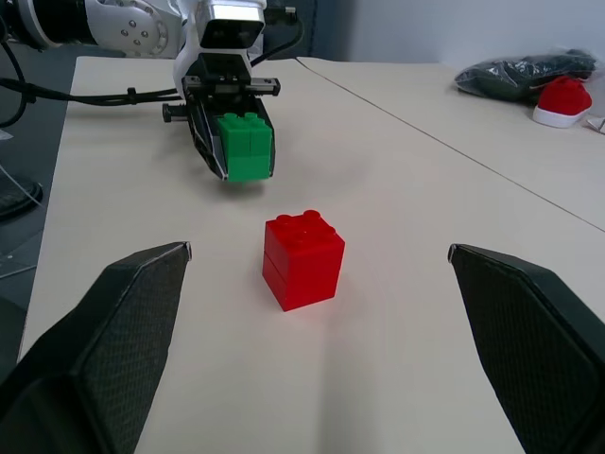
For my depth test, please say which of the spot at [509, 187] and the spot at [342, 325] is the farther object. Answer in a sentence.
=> Given the spot at [509, 187] and the spot at [342, 325], the farther one from the lens is the spot at [509, 187].
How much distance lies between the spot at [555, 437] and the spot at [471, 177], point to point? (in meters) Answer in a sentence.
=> The real-world distance between the spot at [555, 437] and the spot at [471, 177] is approximately 0.326 metres.
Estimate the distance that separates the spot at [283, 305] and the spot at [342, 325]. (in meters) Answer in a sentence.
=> As the crow flies, the spot at [283, 305] to the spot at [342, 325] is 0.031 metres.
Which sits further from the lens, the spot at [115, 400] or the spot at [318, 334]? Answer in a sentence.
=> Of the spot at [318, 334] and the spot at [115, 400], the more remote from the camera is the spot at [318, 334].
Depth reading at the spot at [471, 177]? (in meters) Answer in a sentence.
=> Judging by eye, the spot at [471, 177] is 0.353 metres from the camera.
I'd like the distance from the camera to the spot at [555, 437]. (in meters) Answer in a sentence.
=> Along the camera's viewing axis, the spot at [555, 437] is 0.062 metres out.
